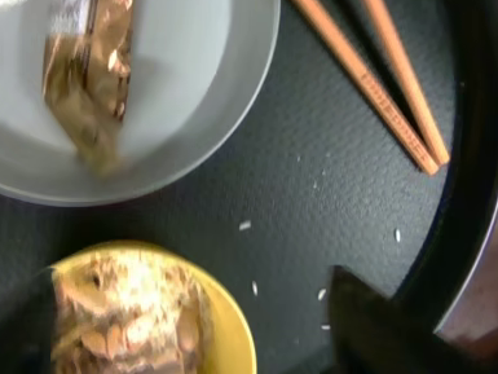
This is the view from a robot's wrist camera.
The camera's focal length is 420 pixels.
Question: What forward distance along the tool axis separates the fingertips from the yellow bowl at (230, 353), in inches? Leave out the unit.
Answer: 2.6

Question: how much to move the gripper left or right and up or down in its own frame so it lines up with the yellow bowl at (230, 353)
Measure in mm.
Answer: right by 17, then down by 108

